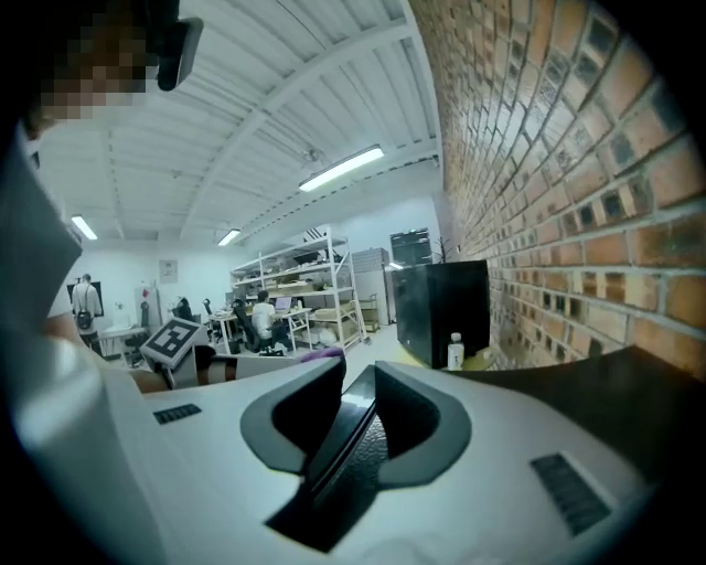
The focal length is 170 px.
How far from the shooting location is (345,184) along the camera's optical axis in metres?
2.806

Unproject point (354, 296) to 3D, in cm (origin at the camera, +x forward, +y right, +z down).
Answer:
(287.6, 0.6, 31.4)

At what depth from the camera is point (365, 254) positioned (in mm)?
3847

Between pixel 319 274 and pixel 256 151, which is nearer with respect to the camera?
pixel 256 151

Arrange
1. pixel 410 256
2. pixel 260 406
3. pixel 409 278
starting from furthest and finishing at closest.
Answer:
pixel 410 256 > pixel 409 278 > pixel 260 406

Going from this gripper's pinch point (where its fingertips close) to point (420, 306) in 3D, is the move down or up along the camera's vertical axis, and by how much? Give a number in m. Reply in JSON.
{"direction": "down", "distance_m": 0.076}

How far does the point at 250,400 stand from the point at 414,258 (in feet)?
12.681

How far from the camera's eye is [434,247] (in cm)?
337.5

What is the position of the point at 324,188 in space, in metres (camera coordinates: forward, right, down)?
(2.833, -0.545, -1.671)

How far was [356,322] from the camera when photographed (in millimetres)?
2916

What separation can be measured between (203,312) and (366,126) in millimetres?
4847

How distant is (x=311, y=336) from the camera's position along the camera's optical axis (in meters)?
2.774

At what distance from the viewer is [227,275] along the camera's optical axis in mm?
3744

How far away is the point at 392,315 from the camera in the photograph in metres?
3.867

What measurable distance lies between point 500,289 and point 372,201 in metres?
2.521

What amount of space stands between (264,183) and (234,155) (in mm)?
818

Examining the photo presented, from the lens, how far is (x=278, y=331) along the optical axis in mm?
2395

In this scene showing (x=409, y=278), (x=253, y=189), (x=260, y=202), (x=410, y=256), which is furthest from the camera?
(x=410, y=256)

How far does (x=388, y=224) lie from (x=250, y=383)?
155.87 inches

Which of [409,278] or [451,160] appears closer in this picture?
[409,278]

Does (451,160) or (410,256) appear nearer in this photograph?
(451,160)

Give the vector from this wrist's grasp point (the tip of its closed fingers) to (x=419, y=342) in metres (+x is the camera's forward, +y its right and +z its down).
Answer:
(0.659, 0.333, 0.268)

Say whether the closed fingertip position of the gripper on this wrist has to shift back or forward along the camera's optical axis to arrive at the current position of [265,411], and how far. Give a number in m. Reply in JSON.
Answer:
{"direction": "back", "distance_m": 0.056}

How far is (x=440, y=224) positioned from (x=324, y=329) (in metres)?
2.965

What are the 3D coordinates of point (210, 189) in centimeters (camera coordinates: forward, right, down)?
(207.0, -242.6, -150.0)

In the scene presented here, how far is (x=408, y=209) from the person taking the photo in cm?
347.7

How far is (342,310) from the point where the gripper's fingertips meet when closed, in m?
2.602
